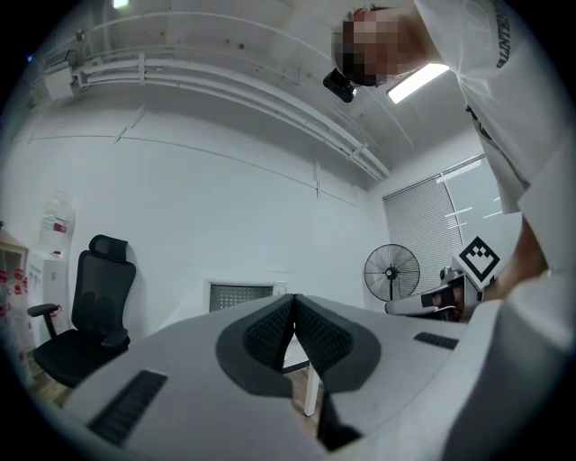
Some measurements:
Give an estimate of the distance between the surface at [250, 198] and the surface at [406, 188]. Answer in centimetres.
244.2
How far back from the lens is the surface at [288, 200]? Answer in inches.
59.2
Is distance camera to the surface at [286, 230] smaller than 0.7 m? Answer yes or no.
No
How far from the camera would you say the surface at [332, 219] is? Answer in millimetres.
1792
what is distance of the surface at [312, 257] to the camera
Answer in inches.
58.2
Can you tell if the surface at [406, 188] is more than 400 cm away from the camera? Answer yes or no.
No
